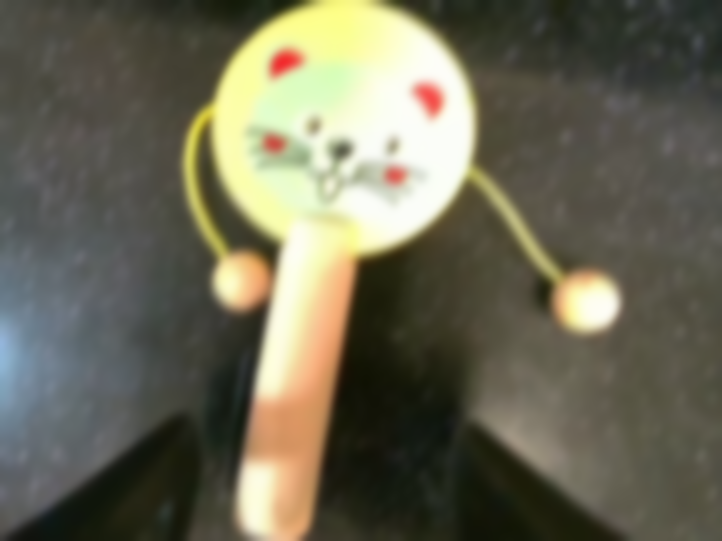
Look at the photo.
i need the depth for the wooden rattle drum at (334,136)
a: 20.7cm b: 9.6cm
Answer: b
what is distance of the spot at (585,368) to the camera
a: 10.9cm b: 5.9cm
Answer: a
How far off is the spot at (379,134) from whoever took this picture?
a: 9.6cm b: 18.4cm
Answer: a
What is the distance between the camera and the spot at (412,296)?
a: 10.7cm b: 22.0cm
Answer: a
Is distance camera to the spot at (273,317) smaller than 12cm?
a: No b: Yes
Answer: b
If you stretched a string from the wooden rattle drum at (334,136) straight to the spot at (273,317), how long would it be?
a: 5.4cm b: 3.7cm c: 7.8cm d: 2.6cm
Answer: b
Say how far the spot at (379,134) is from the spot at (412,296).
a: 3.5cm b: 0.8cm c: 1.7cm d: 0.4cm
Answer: a
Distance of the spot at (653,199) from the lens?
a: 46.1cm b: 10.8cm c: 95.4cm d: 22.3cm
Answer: b
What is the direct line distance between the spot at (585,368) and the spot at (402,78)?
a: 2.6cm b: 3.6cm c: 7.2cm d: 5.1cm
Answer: c
